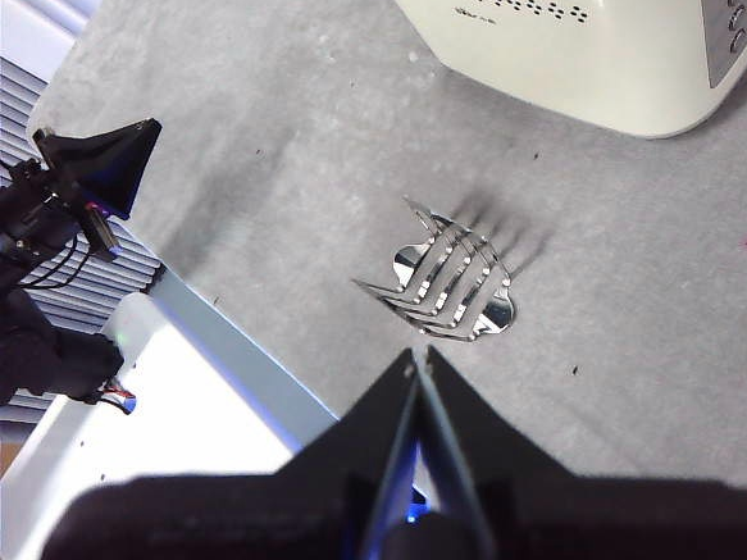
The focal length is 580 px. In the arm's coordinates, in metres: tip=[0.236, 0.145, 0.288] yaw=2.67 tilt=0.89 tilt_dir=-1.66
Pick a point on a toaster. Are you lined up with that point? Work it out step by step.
Toaster: at (577, 22)
Going straight down, the gripper lands at: (607, 476)
Offset right in the picture ≈ 0.032 m, ignoring height (the point only appears left of the landing spot because of the viewpoint)
Offset up in the picture ≈ 0.208 m
Picture right, in the arm's axes = (cos(yaw), sin(yaw)) = (cos(2.67), sin(2.67)) = (-0.891, 0.454)
Picture up, in the arm's axes = (-sin(yaw), cos(yaw)) = (-0.454, -0.891)
Move = offset right * picture right + offset up * picture up = 0.032 * (-0.891, 0.454) + 0.208 * (-0.454, -0.891) = (-0.123, -0.171) m
Goal = tip + move = (0.236, 0.145) + (-0.123, -0.171) = (0.113, -0.026) m
Distance to move = sqrt((-0.123)^2 + (-0.171)^2) = 0.211 m
Lined up (within 0.02 m)? 0.211 >= 0.02, so no
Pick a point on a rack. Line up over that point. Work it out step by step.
Rack: at (447, 276)
Going straight down, the gripper lands at: (607, 476)
Offset right in the picture ≈ -0.100 m
Offset up in the picture ≈ 0.146 m
Picture right, in the arm's axes = (cos(yaw), sin(yaw)) = (cos(2.67), sin(2.67)) = (-0.891, 0.454)
Picture up, in the arm's axes = (-sin(yaw), cos(yaw)) = (-0.454, -0.891)
Move = offset right * picture right + offset up * picture up = -0.100 * (-0.891, 0.454) + 0.146 * (-0.454, -0.891) = (0.023, -0.175) m
Goal = tip + move = (0.236, 0.145) + (0.023, -0.175) = (0.259, -0.030) m
Distance to move = sqrt(0.023^2 + (-0.175)^2) = 0.177 m
Already lined up (within 0.02 m)? 0.177 >= 0.02, so no
